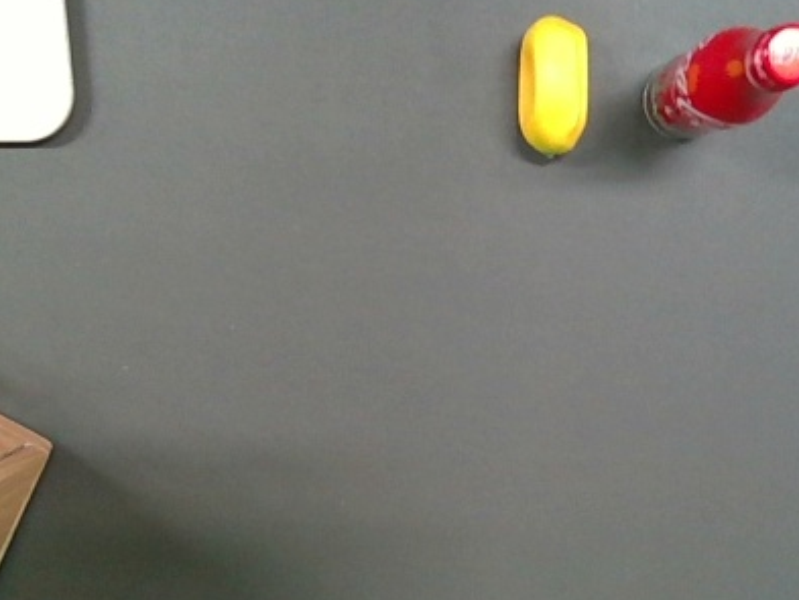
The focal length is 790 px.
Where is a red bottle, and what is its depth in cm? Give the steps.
Pixel: (734, 78)
Endpoints: (709, 39), (758, 117)
Size in the image = sqrt((758 - 709)^2 + (117 - 39)^2) = 92 px
Actual size: about 4.8 cm
Distance = focal length * actual size / size in the image = 790 * 4.8 / 92 = 41.2 cm
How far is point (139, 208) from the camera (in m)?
0.55
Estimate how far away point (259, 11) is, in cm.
51.6
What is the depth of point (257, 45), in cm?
52.1
